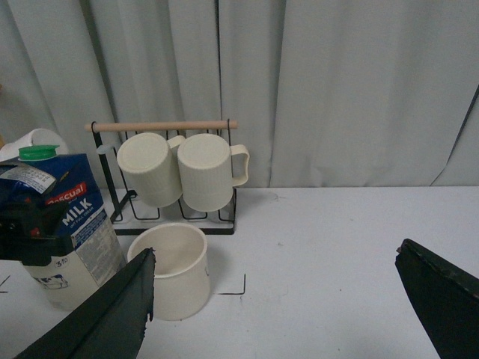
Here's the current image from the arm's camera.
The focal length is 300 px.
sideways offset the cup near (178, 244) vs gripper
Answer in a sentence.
The arm's lateral step to align the jaws with the cup near (178, 244) is 3.6 in left.
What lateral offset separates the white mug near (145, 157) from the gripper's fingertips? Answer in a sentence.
Measured left/right from the fingertips, the white mug near (145, 157) sits 5.6 in left.
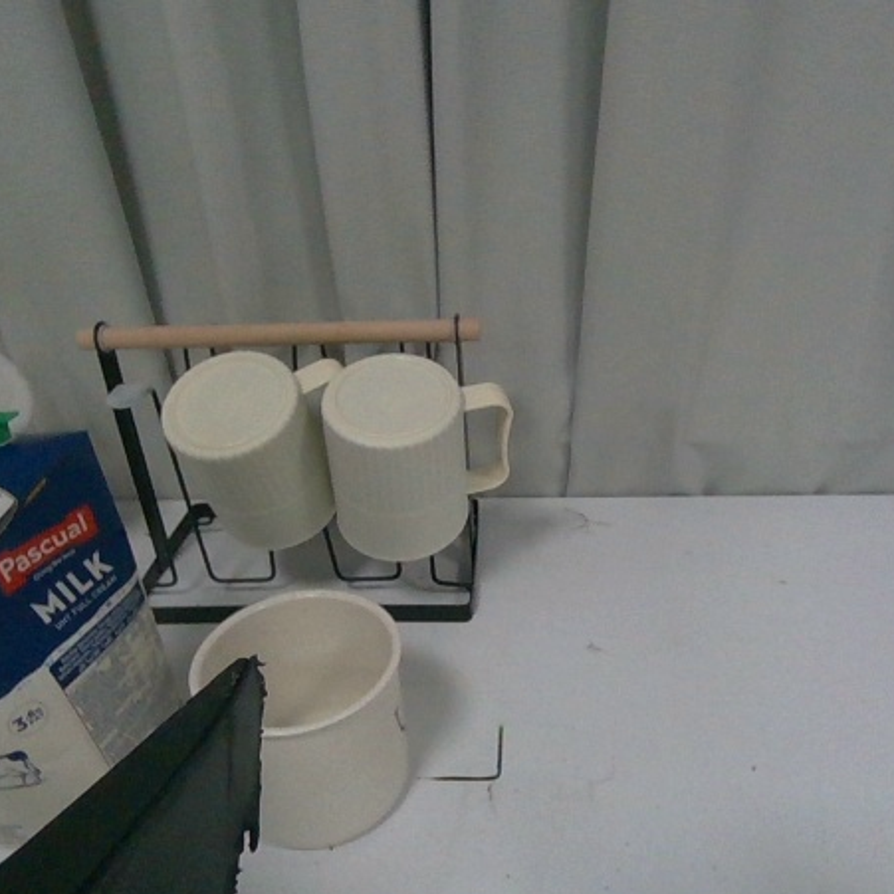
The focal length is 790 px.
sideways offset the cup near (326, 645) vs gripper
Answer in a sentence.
The arm's lateral step to align the jaws with the cup near (326, 645) is 3.6 in left.
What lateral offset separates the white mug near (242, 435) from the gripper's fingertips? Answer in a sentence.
Measured left/right from the fingertips, the white mug near (242, 435) sits 5.4 in left.
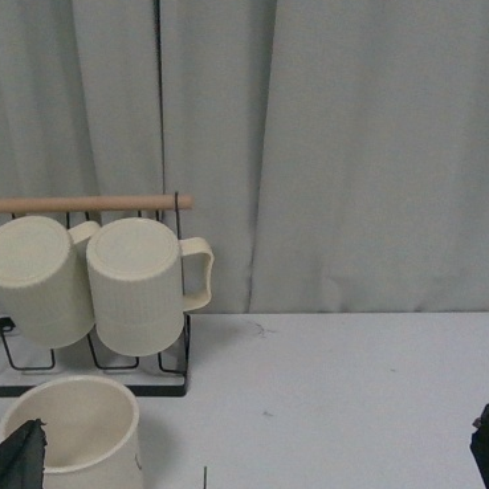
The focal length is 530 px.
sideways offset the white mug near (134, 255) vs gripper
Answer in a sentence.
The arm's lateral step to align the jaws with the white mug near (134, 255) is 2.2 in left.
